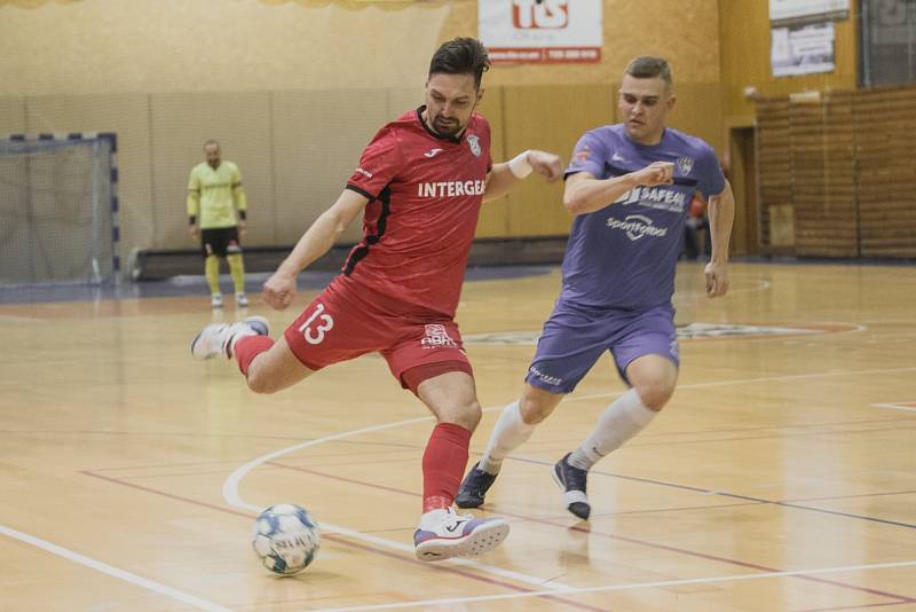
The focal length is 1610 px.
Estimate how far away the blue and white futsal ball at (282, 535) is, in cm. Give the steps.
Endpoints: (285, 503), (285, 576)
Physical span ≈ 25.7 cm
Apparent span = 576 - 503 = 73 px
Depth = focal length × physical span / apparent span = 1610 × 25.7 / 73 = 566.8 cm
